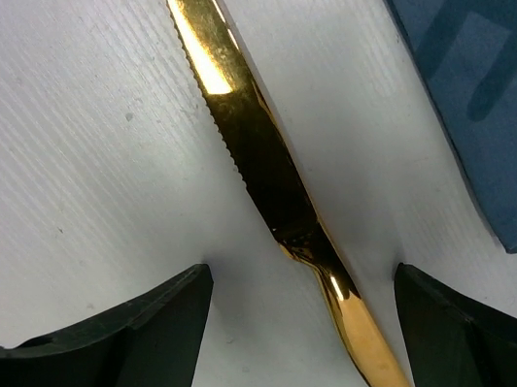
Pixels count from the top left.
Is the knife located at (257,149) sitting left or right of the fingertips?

left

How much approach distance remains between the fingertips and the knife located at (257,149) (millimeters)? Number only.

17

